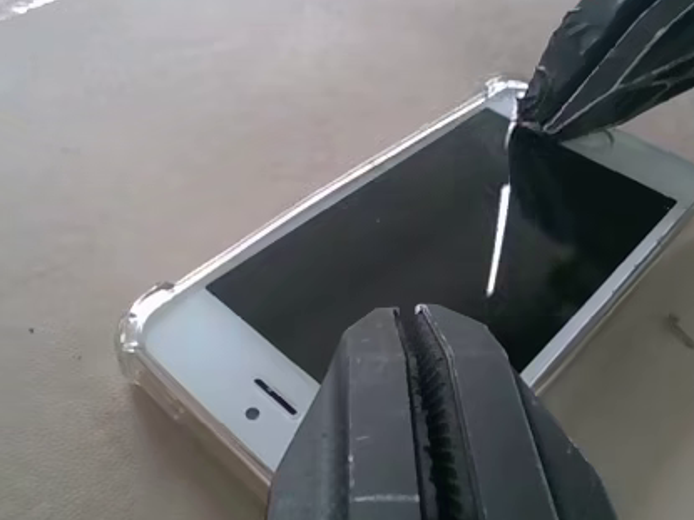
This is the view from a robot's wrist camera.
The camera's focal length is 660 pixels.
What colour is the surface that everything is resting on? The surface is a greyish beige.
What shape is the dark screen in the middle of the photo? A rectangle
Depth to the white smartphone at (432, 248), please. The white smartphone at (432, 248) sits about 5.4 inches away.
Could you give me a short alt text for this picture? A smartphone in a clear case lies on a plain surface beneath the dark jaws of a gripper.
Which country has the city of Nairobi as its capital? Nairobi is the capital of Kenya.
